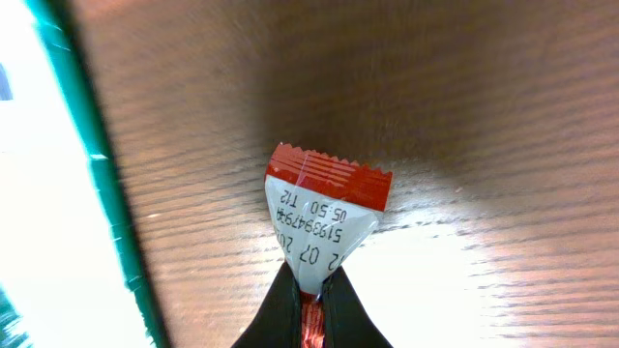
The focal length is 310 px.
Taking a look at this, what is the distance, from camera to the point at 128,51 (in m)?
0.10

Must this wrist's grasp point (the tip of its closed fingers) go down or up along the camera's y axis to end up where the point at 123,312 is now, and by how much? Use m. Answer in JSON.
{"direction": "down", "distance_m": 0.021}

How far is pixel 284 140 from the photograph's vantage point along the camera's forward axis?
0.324 feet

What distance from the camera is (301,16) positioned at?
87 mm

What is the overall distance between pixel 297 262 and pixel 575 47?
0.09 m

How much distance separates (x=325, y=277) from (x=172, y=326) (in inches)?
3.66

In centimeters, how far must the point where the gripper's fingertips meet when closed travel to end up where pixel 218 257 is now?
4.1

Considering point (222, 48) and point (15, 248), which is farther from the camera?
point (15, 248)

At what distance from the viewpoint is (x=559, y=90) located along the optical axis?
0.264 feet

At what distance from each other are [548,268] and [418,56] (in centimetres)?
7.6

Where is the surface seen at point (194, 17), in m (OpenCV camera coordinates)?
(-0.033, -0.046, 0.092)

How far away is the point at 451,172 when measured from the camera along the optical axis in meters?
0.09

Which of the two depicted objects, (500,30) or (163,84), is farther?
(163,84)

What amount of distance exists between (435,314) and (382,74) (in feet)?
0.27

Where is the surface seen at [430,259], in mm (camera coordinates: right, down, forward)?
(40, 28, 102)

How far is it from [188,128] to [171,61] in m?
0.02

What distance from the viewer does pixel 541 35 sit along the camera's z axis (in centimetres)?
7.7

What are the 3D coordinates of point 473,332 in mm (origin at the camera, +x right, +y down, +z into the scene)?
(58, 55, 107)

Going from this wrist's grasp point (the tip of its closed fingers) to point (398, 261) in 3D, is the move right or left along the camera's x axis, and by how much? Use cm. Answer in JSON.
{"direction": "right", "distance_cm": 3.1}

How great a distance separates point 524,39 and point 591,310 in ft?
0.28

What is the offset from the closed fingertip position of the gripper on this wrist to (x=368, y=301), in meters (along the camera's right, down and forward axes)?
(0.022, 0.011, 0.017)

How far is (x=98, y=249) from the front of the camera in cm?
11.5

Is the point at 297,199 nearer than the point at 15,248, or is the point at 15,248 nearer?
the point at 297,199

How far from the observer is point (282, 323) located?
60 millimetres

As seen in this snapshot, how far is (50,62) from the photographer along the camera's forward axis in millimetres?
94
